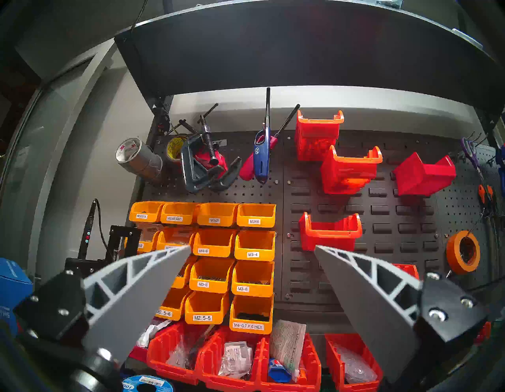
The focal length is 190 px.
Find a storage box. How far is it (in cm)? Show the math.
Position in the image: (253, 244)
Edge pixels: (254, 259), (255, 230)
Apparent span = sqrt((255 - 254)^2 + (259 - 230)^2) = 29 px
Actual span: about 7.0 cm
Depth = focal length * actual span / apparent span = 190 * 7.0 / 29 = 45.9 cm
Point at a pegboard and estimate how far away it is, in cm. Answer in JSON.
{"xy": [405, 230], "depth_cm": 46.8}
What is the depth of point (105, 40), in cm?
123.5
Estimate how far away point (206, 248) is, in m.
0.447
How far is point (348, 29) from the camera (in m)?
0.427
